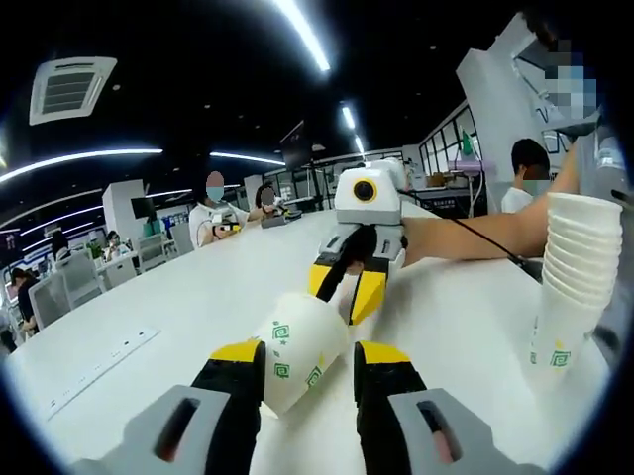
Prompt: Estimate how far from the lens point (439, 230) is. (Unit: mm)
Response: ~279 mm.

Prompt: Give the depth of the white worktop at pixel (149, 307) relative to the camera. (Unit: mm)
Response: ~338 mm.

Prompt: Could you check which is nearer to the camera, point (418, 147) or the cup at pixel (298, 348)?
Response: The cup at pixel (298, 348).

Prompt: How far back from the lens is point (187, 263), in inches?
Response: ~28.2 in.

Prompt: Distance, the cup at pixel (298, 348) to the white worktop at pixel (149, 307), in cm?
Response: ~41.6 cm.

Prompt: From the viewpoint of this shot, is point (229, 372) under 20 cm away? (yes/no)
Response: Yes.

